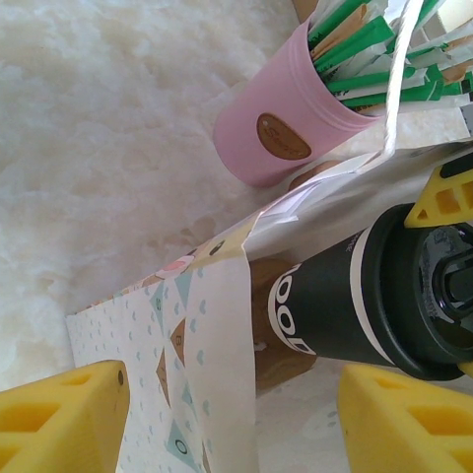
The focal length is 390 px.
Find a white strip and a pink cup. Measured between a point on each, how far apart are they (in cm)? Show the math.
White strip: at (357, 256), depth ≈ 19.3 cm
Pink cup: at (287, 120), depth ≈ 33.0 cm
Offset in the image plane ≈ 11.1 cm
Depth offset = 33.0 - 19.3 = 13.7 cm
Distance = √(offset in the image plane² + depth offset²) = √(11.1² + 13.7²) = 17.6 cm
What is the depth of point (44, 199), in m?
0.322
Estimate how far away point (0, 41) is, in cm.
33.7
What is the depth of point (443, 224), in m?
0.164
